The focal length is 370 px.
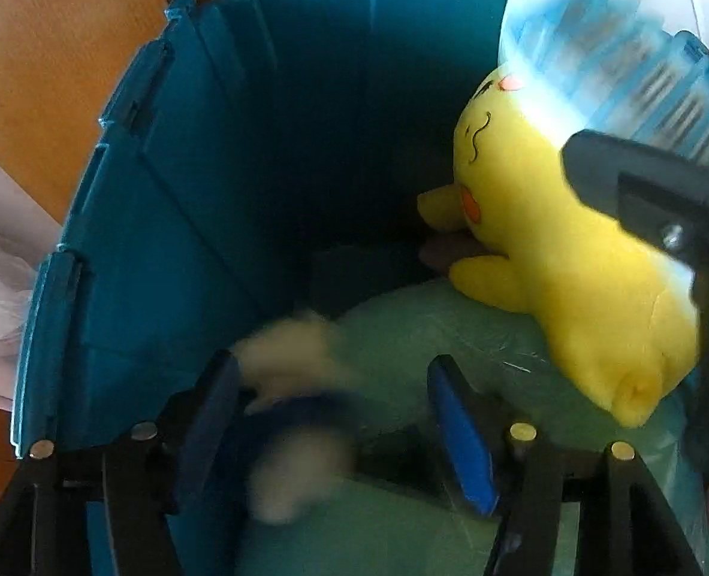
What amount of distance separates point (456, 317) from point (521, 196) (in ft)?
0.245

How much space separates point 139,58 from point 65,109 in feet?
0.703

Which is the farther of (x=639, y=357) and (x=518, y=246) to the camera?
(x=518, y=246)

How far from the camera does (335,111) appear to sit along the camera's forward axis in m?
0.245

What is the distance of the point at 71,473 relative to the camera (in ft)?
0.193

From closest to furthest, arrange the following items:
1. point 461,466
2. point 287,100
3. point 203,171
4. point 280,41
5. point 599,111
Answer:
point 599,111
point 461,466
point 203,171
point 280,41
point 287,100

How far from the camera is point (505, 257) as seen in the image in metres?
0.186

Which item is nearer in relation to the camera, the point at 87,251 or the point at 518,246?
the point at 87,251

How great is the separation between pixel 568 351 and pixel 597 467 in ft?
0.245

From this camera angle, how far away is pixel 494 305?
0.639ft

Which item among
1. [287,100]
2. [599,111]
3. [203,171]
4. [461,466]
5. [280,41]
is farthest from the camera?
[287,100]

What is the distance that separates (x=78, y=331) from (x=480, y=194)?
188mm

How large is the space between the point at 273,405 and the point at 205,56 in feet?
0.618

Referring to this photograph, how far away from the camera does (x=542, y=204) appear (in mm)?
144

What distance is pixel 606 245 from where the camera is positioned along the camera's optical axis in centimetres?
11.6

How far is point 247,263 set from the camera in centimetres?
20.8

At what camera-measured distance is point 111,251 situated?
98 mm

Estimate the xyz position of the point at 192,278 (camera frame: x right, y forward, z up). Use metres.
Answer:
(-0.069, 0.148, 0.003)

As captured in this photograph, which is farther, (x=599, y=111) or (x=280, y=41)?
(x=280, y=41)

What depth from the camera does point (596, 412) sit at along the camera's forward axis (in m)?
0.143

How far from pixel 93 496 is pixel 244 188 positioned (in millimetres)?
186

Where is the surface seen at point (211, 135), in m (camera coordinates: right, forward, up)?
(-0.073, 0.168, 0.079)

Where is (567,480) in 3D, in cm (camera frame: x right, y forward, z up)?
(5.0, 6.7, -4.5)
